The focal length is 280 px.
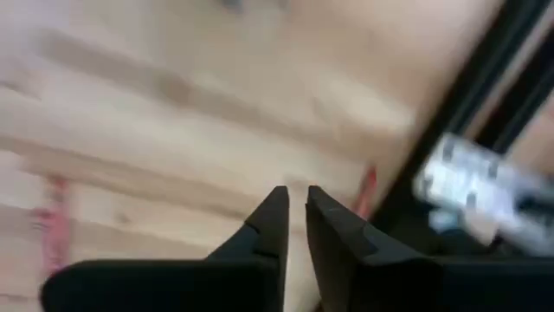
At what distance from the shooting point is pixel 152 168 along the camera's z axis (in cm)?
21.4

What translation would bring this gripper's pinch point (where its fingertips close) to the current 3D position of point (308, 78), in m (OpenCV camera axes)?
(0.014, -0.074, 0.096)

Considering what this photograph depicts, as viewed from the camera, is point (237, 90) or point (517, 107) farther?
point (517, 107)

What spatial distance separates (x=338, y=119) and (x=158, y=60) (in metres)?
0.136

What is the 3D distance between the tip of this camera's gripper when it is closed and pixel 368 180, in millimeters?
157

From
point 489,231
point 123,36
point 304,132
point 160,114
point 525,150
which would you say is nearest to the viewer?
point 123,36

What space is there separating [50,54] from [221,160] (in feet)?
0.420

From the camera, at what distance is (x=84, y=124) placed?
19.4 cm

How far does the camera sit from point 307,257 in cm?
27.2

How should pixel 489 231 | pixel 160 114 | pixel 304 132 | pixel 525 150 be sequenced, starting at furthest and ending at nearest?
pixel 489 231 > pixel 525 150 > pixel 304 132 > pixel 160 114

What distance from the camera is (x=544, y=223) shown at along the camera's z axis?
10.89 inches

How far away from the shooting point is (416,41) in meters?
0.207

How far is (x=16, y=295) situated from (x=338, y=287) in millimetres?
303

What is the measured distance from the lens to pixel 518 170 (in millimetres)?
252

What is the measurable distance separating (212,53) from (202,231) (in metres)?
0.146

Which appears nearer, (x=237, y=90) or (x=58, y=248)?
(x=237, y=90)

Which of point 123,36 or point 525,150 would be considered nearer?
point 123,36

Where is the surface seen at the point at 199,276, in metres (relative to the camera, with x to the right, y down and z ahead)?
(-0.009, 0.015, 0.034)

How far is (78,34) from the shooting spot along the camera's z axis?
0.569 feet

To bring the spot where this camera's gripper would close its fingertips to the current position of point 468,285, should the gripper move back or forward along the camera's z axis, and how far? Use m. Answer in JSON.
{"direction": "back", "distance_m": 0.073}

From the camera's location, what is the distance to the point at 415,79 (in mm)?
218

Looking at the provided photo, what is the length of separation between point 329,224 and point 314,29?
15.8 cm

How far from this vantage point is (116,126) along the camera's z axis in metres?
0.198

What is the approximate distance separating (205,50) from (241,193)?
0.113m

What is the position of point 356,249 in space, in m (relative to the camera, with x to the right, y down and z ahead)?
(0.018, 0.021, 0.063)

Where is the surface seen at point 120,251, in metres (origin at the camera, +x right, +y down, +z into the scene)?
(-0.131, 0.082, 0.239)

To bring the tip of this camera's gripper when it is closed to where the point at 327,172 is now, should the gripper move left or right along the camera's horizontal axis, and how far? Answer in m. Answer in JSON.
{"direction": "right", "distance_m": 0.034}
